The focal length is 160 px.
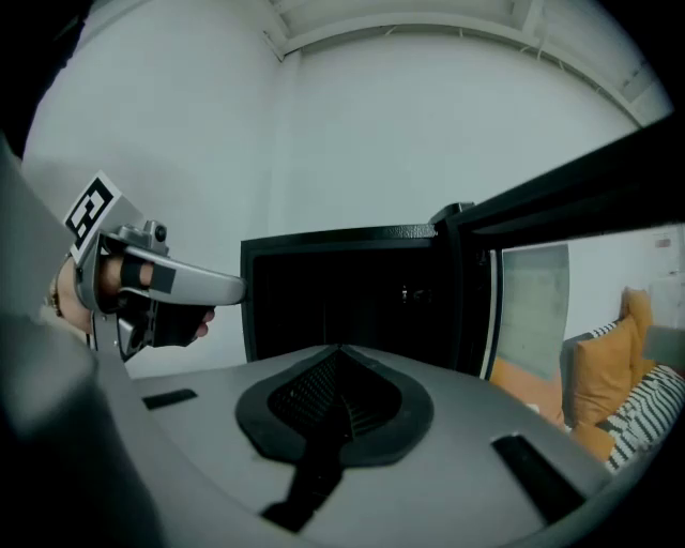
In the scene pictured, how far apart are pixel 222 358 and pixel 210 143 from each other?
85.6cm

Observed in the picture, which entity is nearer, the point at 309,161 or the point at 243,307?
the point at 243,307

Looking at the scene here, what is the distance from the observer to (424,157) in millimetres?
503

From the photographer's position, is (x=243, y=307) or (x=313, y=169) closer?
(x=243, y=307)

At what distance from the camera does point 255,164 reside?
66.6 cm

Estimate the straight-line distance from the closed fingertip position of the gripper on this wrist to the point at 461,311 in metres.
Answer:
0.137

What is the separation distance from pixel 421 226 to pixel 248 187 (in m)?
0.794

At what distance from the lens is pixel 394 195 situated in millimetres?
540

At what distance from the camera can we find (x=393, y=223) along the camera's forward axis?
1.785ft

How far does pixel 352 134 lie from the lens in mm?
583

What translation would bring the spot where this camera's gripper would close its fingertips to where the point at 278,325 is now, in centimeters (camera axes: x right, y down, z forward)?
(-12.9, 7.3, 22.0)

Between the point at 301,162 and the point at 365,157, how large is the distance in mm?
294

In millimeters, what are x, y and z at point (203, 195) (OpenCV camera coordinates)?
(-509, -270, 461)

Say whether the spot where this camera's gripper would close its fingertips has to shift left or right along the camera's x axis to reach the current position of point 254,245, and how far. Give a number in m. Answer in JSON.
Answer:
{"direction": "left", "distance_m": 0.154}

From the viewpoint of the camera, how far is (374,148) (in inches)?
21.97

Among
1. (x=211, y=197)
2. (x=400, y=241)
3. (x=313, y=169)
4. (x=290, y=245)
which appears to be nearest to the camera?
(x=400, y=241)

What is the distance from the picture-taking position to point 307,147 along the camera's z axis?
0.643 metres

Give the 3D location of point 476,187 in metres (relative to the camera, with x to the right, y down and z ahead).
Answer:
(0.491, -0.292, 0.449)

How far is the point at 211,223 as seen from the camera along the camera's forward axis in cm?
50.5

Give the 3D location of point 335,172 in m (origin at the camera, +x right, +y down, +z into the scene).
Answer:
(-0.024, -0.389, 0.605)

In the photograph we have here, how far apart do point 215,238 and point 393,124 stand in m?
0.857

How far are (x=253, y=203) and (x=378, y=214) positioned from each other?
55.0 cm

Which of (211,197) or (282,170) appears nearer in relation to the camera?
(211,197)

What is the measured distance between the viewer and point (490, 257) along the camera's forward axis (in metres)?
0.123

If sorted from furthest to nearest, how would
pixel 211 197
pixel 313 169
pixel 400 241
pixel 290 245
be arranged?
pixel 313 169 → pixel 211 197 → pixel 290 245 → pixel 400 241

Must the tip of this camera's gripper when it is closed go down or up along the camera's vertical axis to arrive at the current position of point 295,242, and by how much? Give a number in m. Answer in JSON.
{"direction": "up", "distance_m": 0.094}

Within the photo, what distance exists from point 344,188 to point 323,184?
93 millimetres
